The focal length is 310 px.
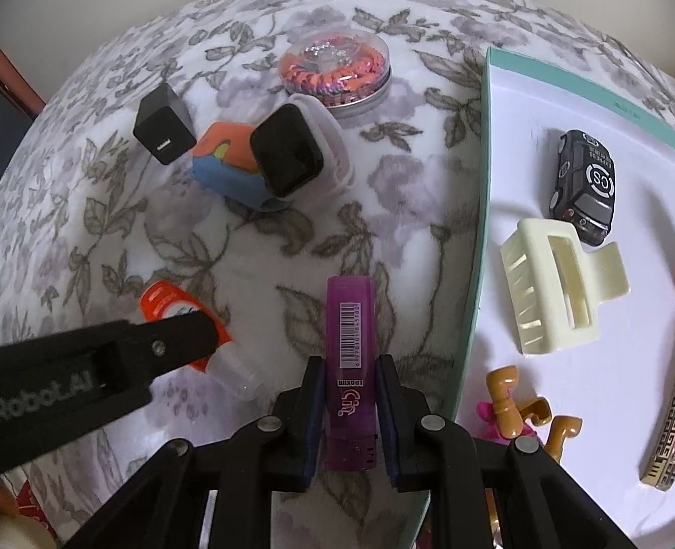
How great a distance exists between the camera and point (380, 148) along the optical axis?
16.0cm

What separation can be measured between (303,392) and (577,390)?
0.399 ft

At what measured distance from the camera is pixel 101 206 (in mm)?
193

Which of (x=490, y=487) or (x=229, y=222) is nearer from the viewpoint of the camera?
(x=490, y=487)

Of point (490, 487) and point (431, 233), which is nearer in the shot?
point (490, 487)

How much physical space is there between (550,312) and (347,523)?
0.122 metres

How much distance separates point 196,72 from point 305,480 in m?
0.319

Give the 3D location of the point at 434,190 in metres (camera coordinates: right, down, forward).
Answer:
(0.049, -0.043, 0.147)

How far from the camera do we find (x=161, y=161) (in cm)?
18.3

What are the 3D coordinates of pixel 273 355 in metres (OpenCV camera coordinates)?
(-0.029, 0.036, 0.135)

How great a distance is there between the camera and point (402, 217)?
145 millimetres

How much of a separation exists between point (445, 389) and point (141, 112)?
0.805ft

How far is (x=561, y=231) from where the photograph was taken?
0.328ft

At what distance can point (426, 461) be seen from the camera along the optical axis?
66 mm

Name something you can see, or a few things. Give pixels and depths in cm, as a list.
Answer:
- purple stick (348, 357): 11.7 cm
- white tray (484, 182): 12.1 cm
- toy car (587, 182): 10.2 cm

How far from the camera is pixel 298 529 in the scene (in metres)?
0.107

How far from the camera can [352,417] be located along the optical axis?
0.361 feet

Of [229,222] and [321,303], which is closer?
[321,303]
